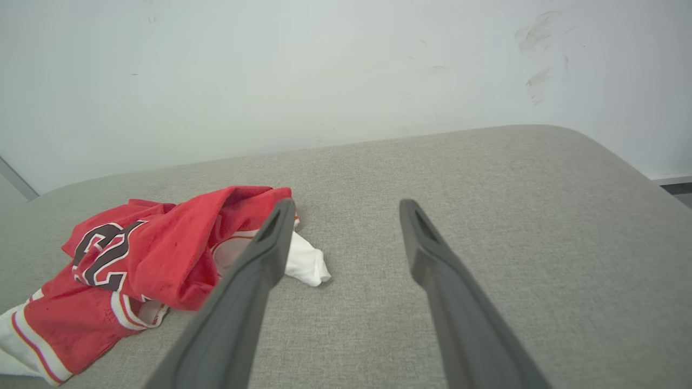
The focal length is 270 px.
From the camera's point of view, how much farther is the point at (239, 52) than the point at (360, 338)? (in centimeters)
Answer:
33.0 centimetres
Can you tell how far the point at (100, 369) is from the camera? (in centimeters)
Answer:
21.2 centimetres
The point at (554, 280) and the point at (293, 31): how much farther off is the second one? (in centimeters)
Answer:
29.2 centimetres
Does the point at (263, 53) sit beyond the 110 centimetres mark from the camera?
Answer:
No
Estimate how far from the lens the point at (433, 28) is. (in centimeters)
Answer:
48.9 centimetres
